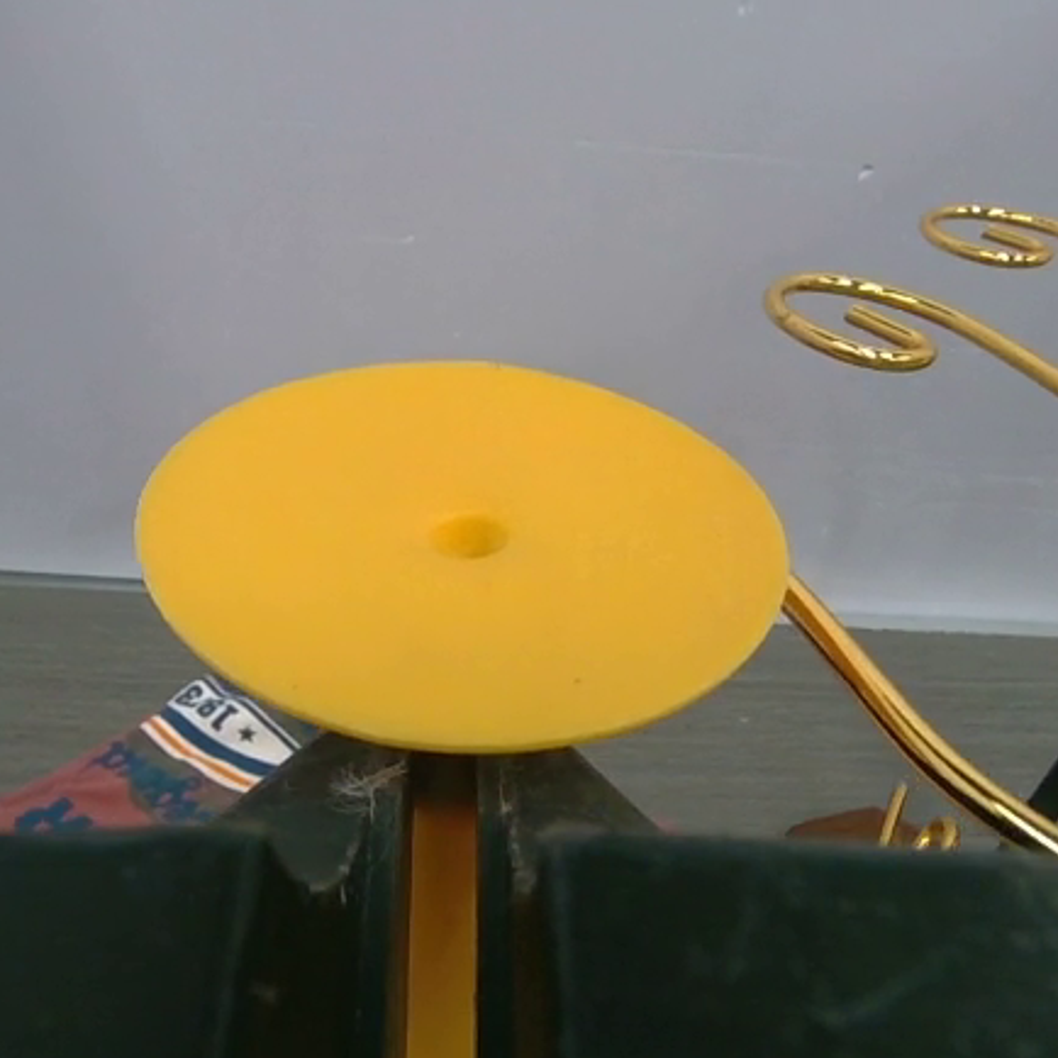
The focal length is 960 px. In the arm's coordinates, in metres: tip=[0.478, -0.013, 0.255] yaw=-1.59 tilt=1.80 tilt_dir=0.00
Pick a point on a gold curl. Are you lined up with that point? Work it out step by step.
Gold curl: pixel (1015, 247)
Going straight down, the gripper lands at: (439, 675)
Error right in the picture ≈ 0.255 m
Error up in the picture ≈ 0.314 m
Picture right, in the arm's axes = (cos(yaw), sin(yaw)) = (cos(-1.59), sin(-1.59)) = (-0.019, -1.000)
Picture up, in the arm's axes = (-sin(yaw), cos(yaw)) = (1.000, -0.019)
Move = error right × picture right + error up × picture up = 0.255 × (-0.019, -1.000) + 0.314 × (1.000, -0.019) = (0.309, -0.261) m
Target = tip + move = (0.478, -0.013) + (0.309, -0.261) = (0.787, -0.274) m
Distance to move = √(0.309² + (-0.261)²) = 0.404 m
Lined up (within 0.02 m)? 0.404 ≥ 0.02, so no
